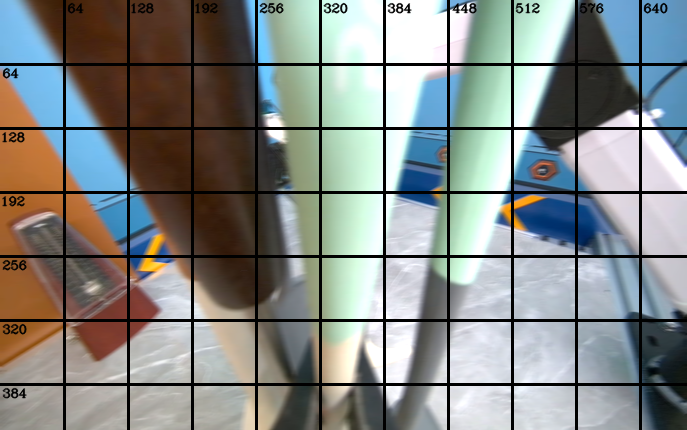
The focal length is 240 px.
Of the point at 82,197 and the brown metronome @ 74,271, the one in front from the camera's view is the brown metronome @ 74,271.
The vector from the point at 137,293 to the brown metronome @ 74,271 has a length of 8.3 centimetres.
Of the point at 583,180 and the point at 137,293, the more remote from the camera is the point at 137,293.
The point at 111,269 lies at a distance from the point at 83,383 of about 14.4 centimetres.
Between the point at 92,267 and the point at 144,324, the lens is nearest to the point at 92,267.
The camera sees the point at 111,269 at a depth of 35.9 centimetres.
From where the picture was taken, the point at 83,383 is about 32.7 centimetres away.
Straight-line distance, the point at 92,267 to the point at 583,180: 60.5 centimetres.
